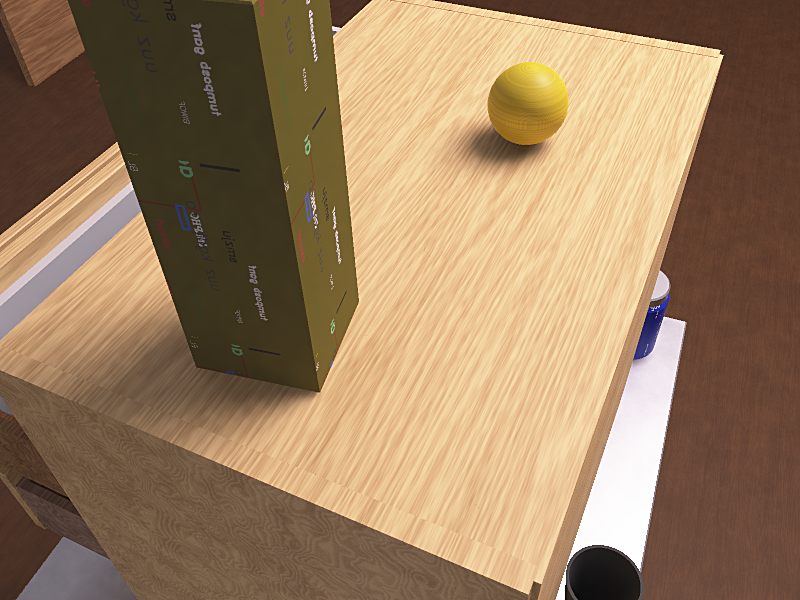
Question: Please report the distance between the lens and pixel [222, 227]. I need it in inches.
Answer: Around 12.8 in

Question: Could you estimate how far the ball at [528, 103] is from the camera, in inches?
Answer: Around 20.0 in

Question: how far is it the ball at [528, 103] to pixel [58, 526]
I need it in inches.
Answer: Around 21.8 in

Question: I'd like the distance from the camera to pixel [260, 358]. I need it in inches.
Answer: Around 15.3 in

